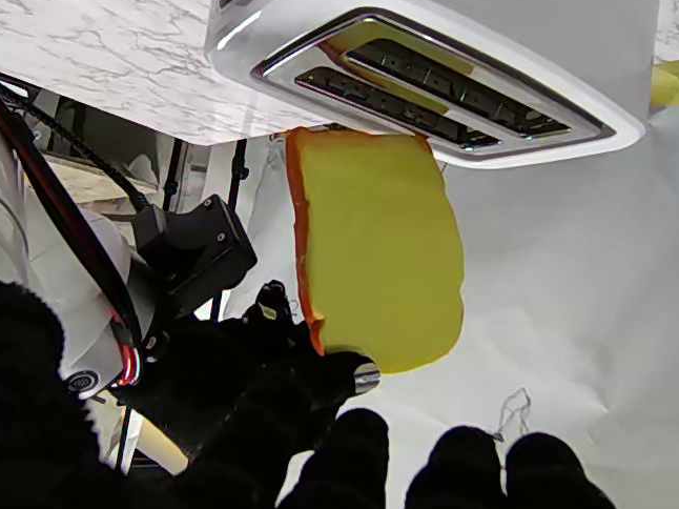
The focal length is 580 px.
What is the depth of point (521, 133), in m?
0.325
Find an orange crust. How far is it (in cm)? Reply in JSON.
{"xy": [301, 220], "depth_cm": 30.4}
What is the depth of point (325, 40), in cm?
24.5
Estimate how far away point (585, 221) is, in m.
0.819
